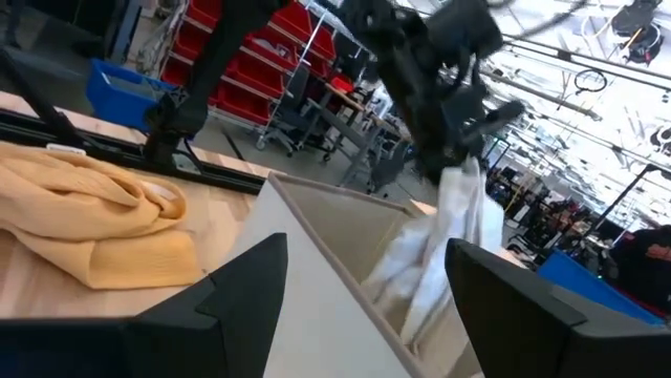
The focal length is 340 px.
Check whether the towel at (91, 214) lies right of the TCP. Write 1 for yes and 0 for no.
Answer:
0
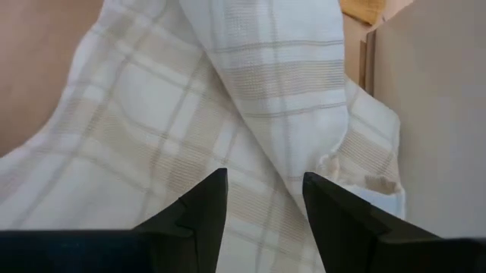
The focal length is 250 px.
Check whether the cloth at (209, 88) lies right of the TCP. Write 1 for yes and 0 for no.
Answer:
0
